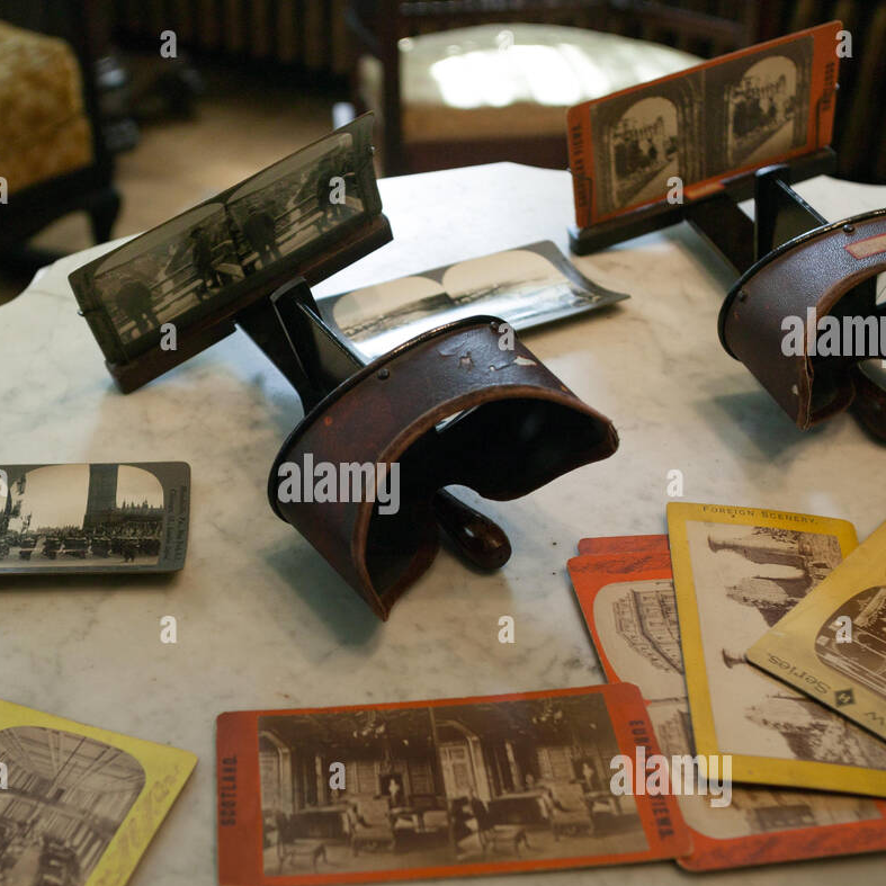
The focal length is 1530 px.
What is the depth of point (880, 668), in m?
0.624
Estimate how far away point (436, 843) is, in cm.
57.2
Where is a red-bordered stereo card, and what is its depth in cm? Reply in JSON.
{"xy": [437, 789], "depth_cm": 58.8}
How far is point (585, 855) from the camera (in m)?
0.568
